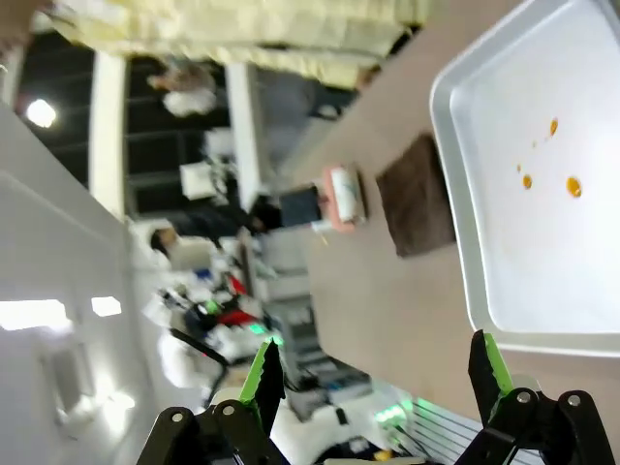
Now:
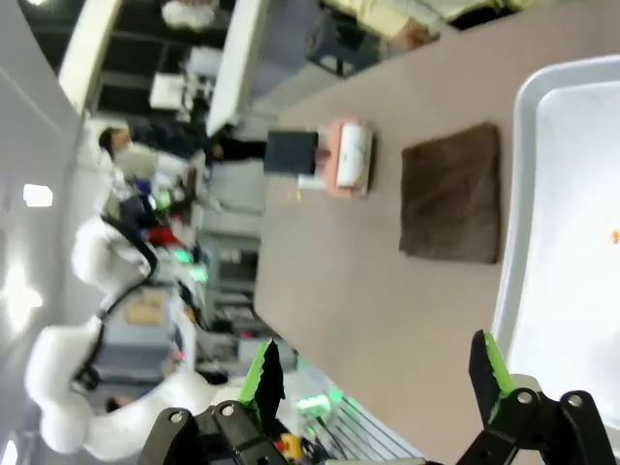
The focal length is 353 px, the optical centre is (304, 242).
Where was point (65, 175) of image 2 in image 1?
[124, 281]
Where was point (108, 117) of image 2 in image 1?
[151, 219]
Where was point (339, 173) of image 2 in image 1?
[339, 212]
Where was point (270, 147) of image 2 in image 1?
[283, 208]
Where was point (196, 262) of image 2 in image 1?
[269, 330]
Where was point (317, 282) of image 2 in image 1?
[355, 304]
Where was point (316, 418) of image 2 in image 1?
[395, 427]
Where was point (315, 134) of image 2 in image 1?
[313, 186]
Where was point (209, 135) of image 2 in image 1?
[247, 211]
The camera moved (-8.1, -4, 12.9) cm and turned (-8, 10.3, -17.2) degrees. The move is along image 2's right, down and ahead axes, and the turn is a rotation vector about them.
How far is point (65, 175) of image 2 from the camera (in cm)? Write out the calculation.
Same point in image 1: (124, 281)
Lens distortion: too large to triangulate
Depth by eye ≈ 441.7 cm
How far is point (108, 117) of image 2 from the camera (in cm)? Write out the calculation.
Same point in image 1: (151, 219)
Lens distortion: too large to triangulate
Depth by eye ≈ 499.9 cm
